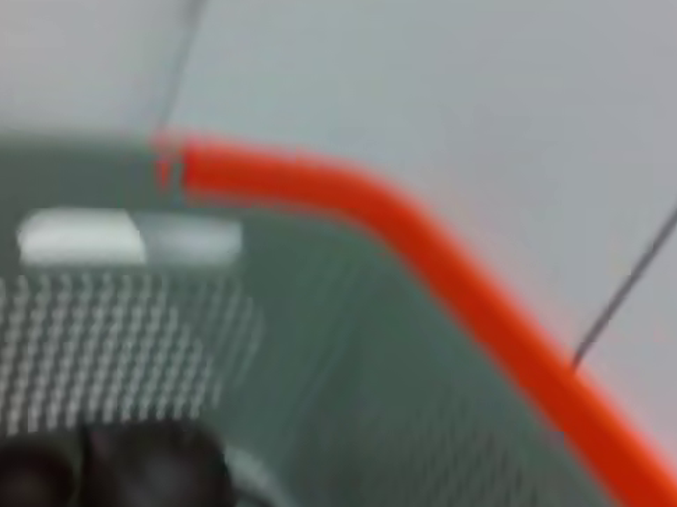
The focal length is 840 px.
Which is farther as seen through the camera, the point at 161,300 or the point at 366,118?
the point at 366,118

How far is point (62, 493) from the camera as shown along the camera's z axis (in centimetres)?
40.5

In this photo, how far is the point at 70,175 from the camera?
34.7 centimetres

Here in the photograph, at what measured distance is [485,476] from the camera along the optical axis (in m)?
0.394

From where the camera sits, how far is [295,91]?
59.1 cm

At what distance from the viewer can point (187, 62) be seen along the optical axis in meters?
0.709

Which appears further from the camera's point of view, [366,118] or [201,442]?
[366,118]

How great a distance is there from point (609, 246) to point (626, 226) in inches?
0.47

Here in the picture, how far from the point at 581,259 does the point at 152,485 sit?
0.229 meters

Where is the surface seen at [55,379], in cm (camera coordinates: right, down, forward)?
(-14.0, 6.2, 41.5)

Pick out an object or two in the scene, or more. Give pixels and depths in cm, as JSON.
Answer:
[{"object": "storage bin", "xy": [310, 358], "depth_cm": 47.4}]

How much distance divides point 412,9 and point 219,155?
18.0 centimetres

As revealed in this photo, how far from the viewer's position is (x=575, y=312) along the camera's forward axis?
40.0 centimetres

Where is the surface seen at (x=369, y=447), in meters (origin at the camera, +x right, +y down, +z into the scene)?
(0.016, 0.103, 0.454)

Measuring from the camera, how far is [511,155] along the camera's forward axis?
1.416ft

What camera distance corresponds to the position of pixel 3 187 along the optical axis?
333 millimetres

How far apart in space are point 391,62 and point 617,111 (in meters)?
0.163
